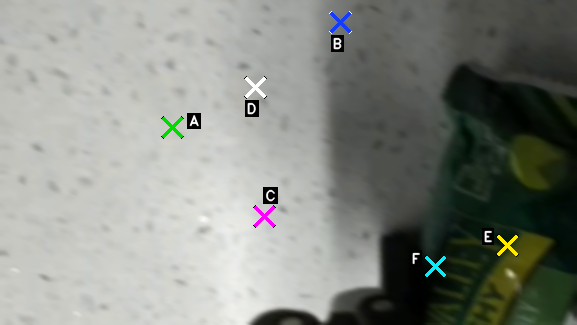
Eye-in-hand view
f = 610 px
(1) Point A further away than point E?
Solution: yes
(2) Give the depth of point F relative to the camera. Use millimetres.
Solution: 143
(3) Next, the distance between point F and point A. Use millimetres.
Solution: 76
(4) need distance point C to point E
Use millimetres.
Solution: 66
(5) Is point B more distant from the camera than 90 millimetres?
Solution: yes
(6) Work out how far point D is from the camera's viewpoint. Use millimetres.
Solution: 159
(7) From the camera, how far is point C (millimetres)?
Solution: 168
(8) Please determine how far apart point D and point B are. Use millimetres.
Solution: 27
